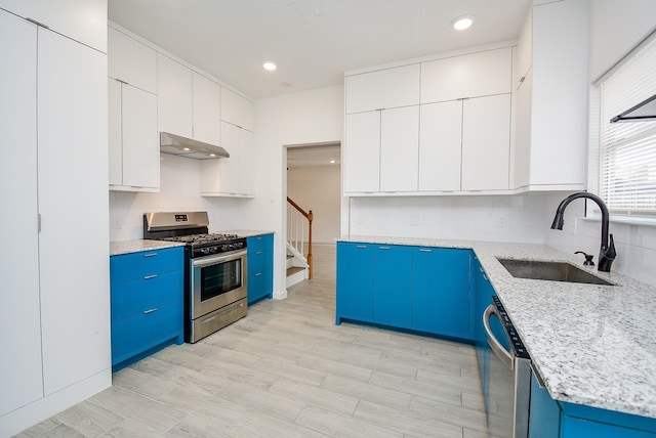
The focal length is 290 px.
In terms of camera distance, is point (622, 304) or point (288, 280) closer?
point (622, 304)

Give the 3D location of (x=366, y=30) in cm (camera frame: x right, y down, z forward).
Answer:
(34, -165, 257)

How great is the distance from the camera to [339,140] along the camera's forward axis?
379cm

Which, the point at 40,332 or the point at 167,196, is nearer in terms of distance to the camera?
the point at 40,332

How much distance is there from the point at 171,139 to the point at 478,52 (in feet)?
10.0

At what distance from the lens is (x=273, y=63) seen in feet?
10.5

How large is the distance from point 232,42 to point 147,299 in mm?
2433

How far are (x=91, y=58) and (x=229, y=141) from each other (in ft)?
6.03

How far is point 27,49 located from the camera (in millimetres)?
1658

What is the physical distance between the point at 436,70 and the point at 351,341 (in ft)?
9.30

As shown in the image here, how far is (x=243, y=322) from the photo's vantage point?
327cm

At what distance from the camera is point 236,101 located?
12.8ft

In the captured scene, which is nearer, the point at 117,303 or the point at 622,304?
the point at 622,304

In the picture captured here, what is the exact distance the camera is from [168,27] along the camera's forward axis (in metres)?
2.55

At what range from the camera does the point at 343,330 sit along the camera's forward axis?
3.10 meters

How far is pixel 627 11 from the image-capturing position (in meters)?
1.58

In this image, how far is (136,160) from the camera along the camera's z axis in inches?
105

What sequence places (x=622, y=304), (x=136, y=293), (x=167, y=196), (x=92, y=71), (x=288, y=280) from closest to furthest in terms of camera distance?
(x=622, y=304) → (x=92, y=71) → (x=136, y=293) → (x=167, y=196) → (x=288, y=280)

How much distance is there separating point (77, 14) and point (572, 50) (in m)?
3.36

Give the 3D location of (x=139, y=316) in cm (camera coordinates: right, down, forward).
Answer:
(-152, 79, 238)

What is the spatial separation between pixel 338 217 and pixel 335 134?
532 centimetres

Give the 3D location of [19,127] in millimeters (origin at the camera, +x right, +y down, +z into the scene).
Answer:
(-1711, -510, 1637)

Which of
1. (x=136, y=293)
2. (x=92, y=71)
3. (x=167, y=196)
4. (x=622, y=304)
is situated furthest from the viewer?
(x=167, y=196)
